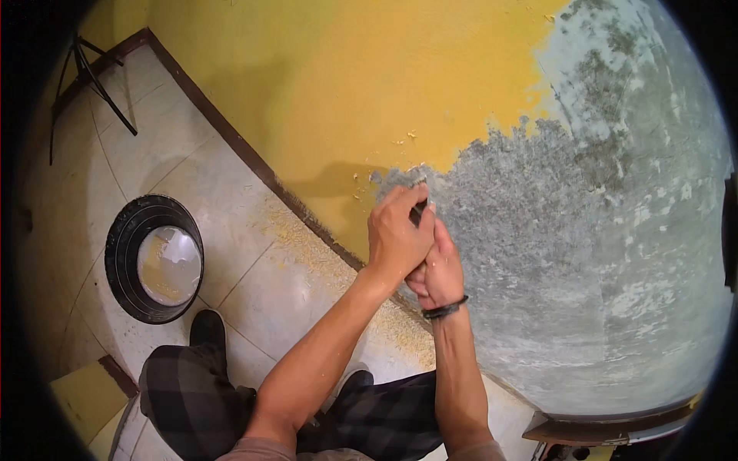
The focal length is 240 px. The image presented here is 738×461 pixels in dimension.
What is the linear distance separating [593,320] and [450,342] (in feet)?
1.20

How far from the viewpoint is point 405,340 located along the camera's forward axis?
2.530 feet

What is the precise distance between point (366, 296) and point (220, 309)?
48.6cm

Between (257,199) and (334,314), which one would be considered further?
(257,199)

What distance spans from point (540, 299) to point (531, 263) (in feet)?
0.37

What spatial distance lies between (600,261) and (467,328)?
242 millimetres

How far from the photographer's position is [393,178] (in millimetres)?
379

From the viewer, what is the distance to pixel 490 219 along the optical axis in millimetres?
330

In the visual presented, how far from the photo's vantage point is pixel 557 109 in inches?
6.69

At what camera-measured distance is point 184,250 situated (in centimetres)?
114.2

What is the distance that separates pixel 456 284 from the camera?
287mm

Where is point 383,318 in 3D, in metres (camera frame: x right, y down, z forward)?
(0.017, 0.285, 0.749)

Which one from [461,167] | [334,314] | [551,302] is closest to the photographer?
[334,314]

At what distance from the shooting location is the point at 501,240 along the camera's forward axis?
0.35 meters

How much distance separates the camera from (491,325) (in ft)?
1.82

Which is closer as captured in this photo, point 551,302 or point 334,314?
point 334,314

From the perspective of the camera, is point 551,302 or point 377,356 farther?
point 377,356

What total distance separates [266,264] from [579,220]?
2.285ft

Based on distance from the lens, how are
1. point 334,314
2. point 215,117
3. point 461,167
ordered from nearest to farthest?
point 334,314, point 461,167, point 215,117

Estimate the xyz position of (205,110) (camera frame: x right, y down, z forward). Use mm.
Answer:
(-577, -405, 549)

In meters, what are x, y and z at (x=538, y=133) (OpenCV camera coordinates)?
(0.178, -0.110, 0.204)

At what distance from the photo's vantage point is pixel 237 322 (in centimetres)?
51.3

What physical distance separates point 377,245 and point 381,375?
2.025ft
